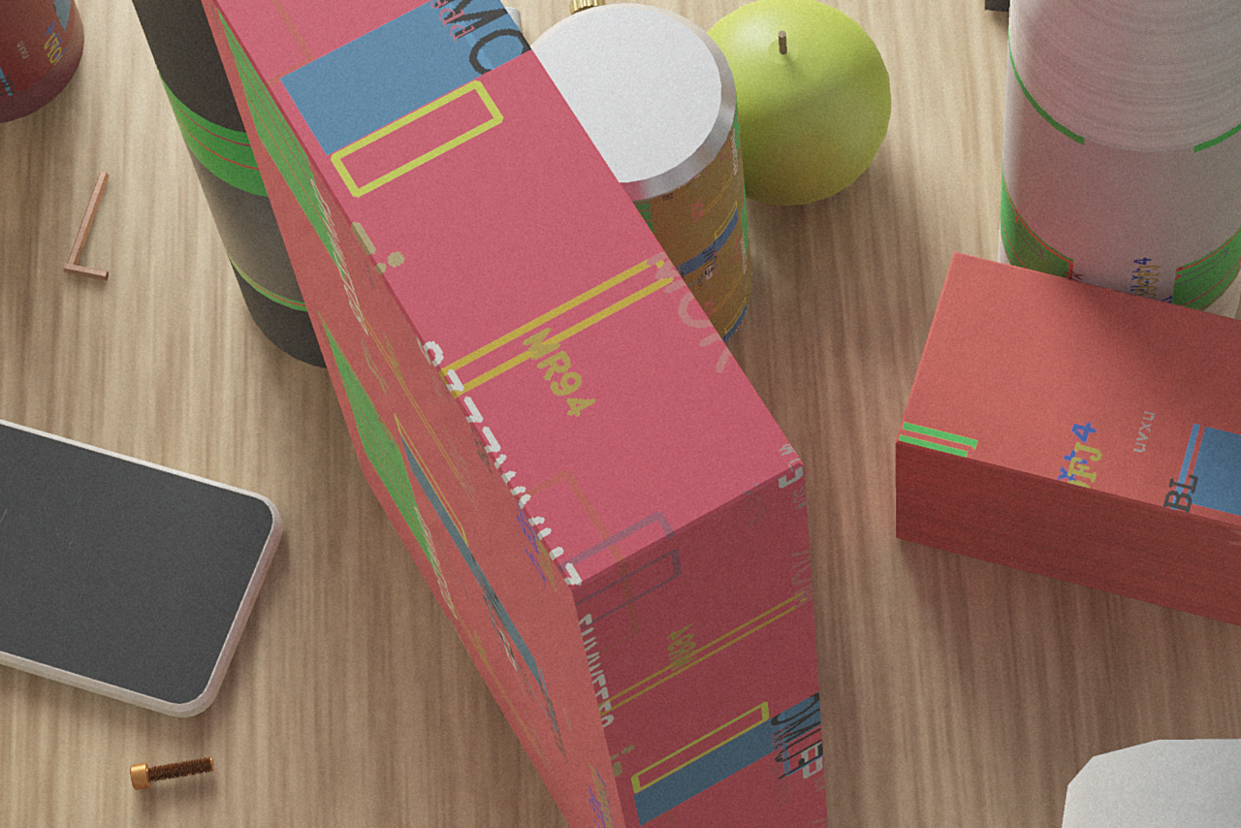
Operator: Say which is nearer to the lens: the hex key at (x=84, y=232) or the spot at pixel (x=747, y=386). Tell me briefly.
Robot: The spot at pixel (x=747, y=386) is the nearer one.
Operator: Can you estimate how far the hex key at (x=84, y=232) is from the spot at pixel (x=897, y=760)? [millimetres] No need to be exact. Tell me briefly.
Robot: About 317 millimetres apart.
Operator: Which is the closer of the two, the spot at pixel (x=897, y=760) or the spot at pixel (x=404, y=82)? Tell me briefly.
Robot: The spot at pixel (x=404, y=82) is closer to the camera.
Operator: Roughly how far is the bolt at (x=168, y=771) from the spot at pixel (x=537, y=42) in the actual scene? [millimetres] No need to be exact. Tell me briefly.
Robot: Somewhere around 245 millimetres.
